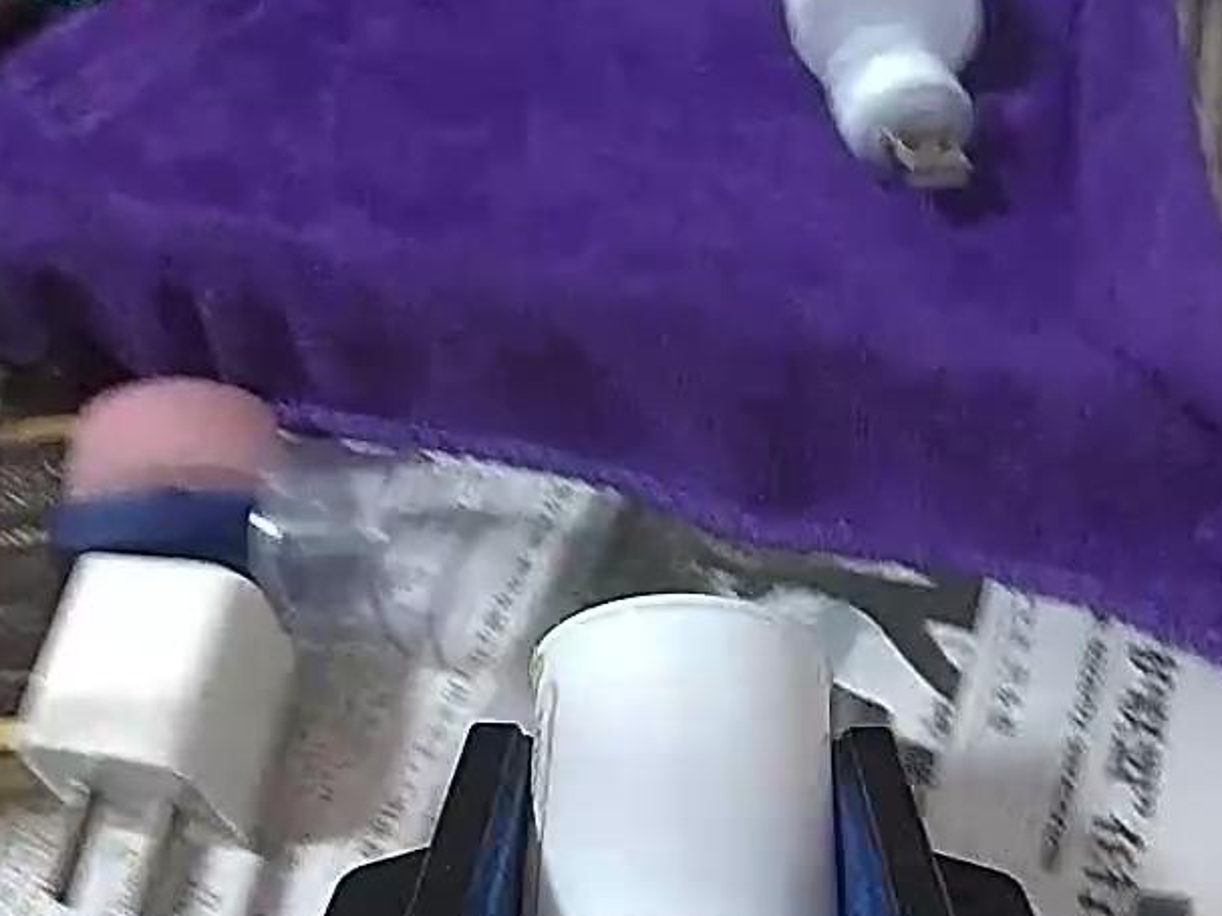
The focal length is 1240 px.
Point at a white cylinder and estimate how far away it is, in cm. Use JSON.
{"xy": [681, 790], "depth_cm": 10.2}
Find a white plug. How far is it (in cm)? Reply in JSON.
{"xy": [154, 689], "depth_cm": 13.6}
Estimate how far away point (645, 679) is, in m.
0.109
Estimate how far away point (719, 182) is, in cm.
22.1
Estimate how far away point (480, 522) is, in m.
0.181
